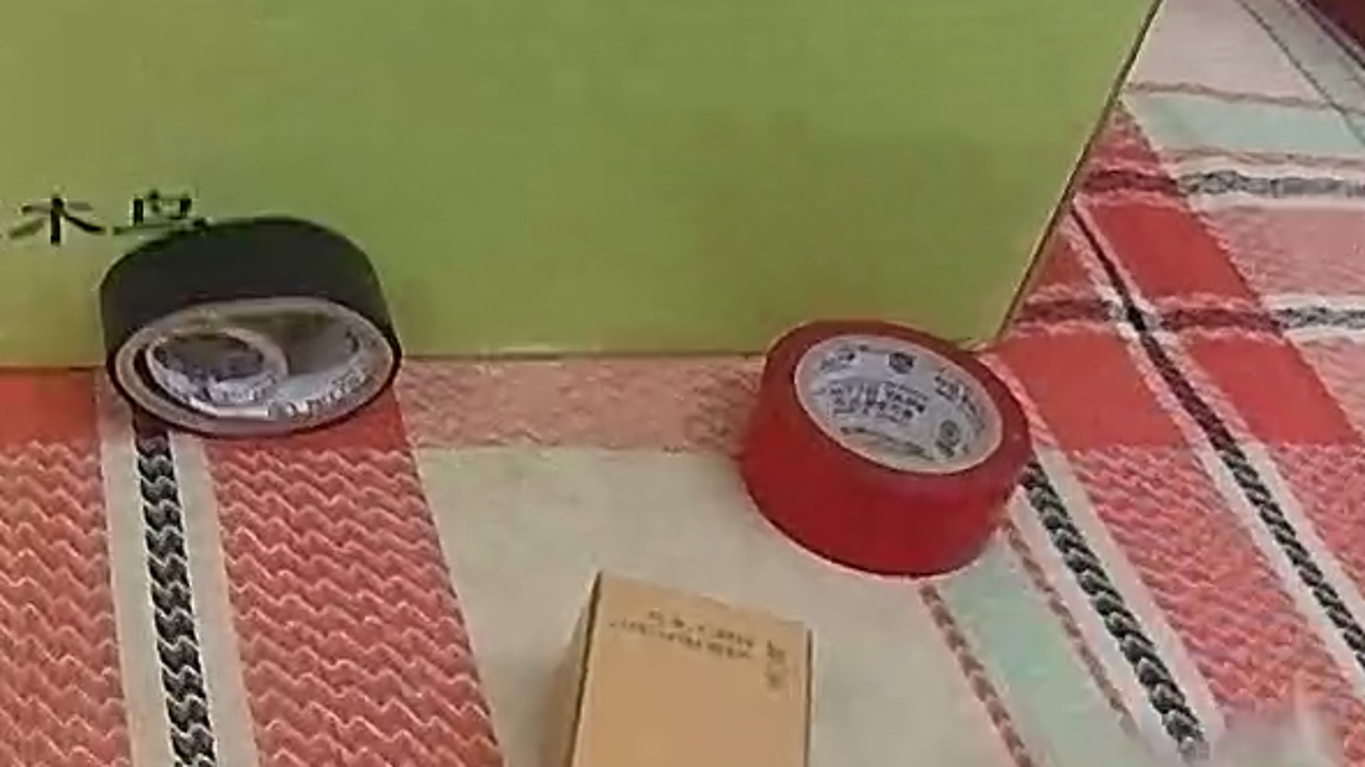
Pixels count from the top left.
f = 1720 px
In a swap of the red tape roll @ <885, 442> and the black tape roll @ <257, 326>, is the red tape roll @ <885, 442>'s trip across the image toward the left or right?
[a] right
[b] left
b
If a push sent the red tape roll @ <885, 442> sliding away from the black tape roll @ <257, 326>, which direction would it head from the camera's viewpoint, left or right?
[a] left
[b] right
b
